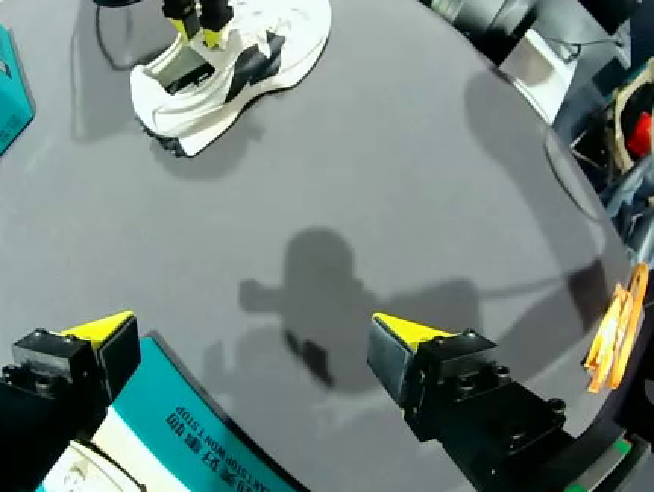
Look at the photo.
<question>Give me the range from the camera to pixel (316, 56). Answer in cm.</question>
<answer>35.8</answer>
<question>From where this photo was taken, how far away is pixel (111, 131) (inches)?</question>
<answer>13.1</answer>
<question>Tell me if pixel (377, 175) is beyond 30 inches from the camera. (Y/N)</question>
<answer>N</answer>
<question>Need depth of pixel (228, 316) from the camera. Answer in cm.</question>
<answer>32.8</answer>
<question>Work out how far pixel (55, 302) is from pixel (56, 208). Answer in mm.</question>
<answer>128</answer>
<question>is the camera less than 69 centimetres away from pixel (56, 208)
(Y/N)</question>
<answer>Y</answer>
